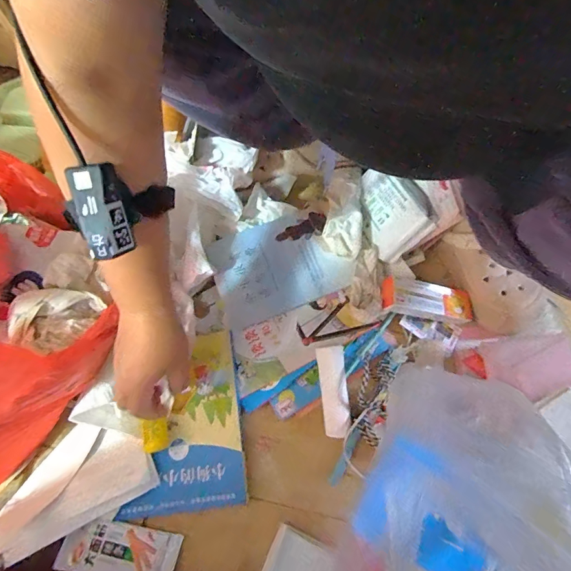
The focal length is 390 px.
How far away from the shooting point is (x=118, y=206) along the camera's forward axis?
0.988 feet

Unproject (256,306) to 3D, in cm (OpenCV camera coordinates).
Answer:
(-4.1, 3.0, 56.0)

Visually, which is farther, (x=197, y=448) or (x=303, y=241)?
(x=303, y=241)

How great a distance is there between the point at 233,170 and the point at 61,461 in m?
0.450

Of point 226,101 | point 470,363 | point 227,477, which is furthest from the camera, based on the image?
point 470,363

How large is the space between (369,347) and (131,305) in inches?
13.08

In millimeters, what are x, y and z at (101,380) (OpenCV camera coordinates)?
(-234, 121, 500)

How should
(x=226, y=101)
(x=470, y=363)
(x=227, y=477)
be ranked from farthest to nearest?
(x=470, y=363), (x=227, y=477), (x=226, y=101)

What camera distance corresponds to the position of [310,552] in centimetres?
46.7

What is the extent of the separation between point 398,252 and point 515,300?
0.573ft

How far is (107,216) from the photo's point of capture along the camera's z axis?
0.963 ft

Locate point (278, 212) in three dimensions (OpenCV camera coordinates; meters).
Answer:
(-0.011, -0.116, 0.613)

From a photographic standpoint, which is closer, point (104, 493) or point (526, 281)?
point (104, 493)

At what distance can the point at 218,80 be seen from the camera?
41.9 cm

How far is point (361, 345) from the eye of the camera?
55.7 cm

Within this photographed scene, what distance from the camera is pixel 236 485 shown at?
0.495 metres

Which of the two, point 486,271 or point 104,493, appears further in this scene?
point 486,271

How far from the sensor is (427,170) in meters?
0.301

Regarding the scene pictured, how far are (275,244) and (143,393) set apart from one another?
28.2 cm

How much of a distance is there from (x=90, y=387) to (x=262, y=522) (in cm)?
28.1

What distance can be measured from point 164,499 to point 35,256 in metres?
0.340

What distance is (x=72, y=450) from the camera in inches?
20.37

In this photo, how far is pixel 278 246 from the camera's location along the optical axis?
58.4 centimetres
